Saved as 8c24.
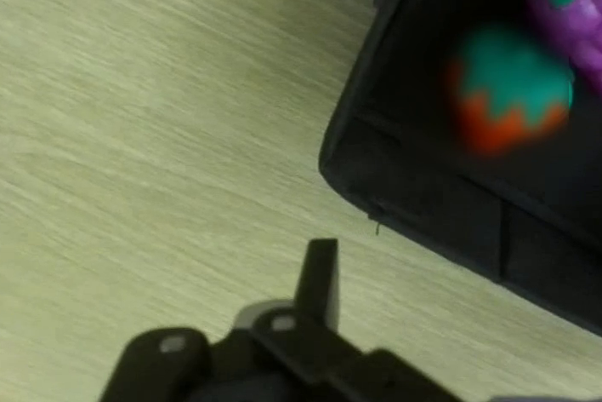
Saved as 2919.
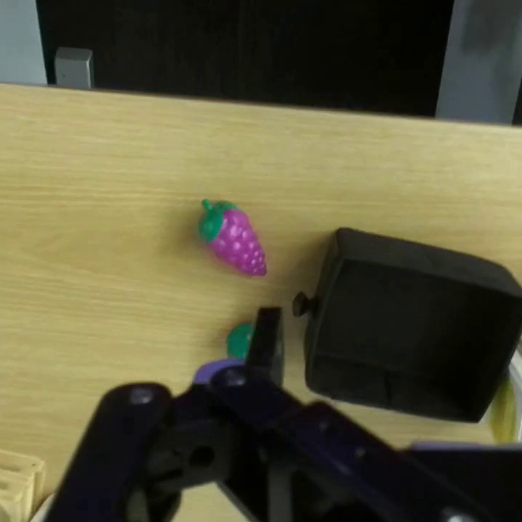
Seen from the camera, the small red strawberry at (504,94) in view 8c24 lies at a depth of 211 millimetres.
